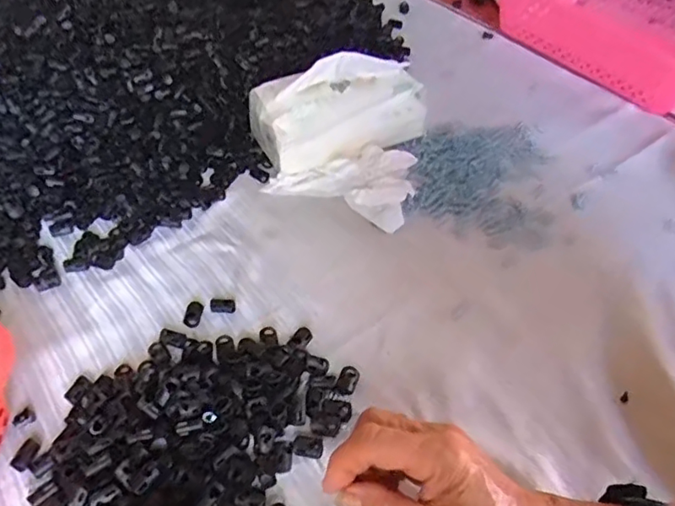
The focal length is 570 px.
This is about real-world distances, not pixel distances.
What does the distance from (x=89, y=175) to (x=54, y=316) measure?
15.0cm

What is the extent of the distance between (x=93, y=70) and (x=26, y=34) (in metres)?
0.072

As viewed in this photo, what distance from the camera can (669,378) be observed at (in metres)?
0.430

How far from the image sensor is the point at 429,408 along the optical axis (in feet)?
1.359

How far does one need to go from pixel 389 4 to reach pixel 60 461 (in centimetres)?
69.8

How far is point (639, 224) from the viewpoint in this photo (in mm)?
544

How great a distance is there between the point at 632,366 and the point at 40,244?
0.505 metres

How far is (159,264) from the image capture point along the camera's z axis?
49.9cm

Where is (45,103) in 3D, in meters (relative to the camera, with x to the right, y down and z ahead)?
(-0.283, -0.145, 0.556)

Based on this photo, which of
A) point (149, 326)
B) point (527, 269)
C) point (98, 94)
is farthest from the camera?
point (98, 94)

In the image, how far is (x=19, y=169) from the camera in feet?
1.744

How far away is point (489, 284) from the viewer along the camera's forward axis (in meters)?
0.496

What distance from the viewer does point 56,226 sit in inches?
20.55

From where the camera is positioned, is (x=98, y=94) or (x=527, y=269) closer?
(x=527, y=269)

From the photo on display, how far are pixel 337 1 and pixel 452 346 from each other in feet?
1.630

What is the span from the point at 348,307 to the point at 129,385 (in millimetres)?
174

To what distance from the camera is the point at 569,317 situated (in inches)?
18.64

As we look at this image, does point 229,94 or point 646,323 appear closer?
point 646,323

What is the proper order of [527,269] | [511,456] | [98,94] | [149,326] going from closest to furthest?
[511,456]
[149,326]
[527,269]
[98,94]

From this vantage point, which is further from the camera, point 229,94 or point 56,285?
point 229,94

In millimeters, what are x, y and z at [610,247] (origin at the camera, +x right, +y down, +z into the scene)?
(247, -5, 520)

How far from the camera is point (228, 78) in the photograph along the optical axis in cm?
61.2

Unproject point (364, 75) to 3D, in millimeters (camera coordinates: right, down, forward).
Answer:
(26, -173, 557)
